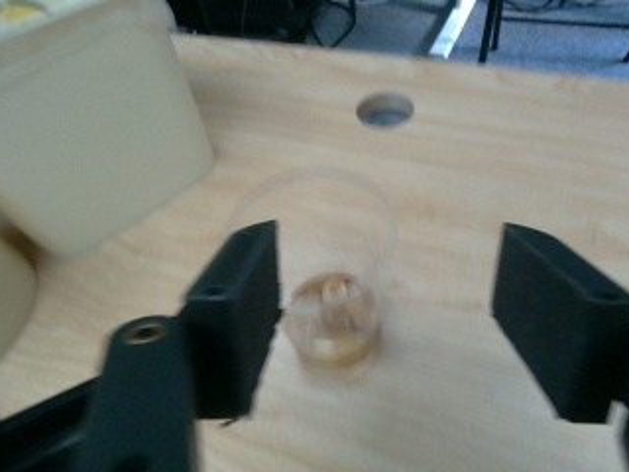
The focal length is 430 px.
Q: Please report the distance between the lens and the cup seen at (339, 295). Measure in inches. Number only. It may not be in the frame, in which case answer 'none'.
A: 9.4
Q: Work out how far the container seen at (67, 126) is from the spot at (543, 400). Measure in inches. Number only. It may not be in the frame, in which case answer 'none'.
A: 11.9
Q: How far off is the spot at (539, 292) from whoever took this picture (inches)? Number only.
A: 3.1
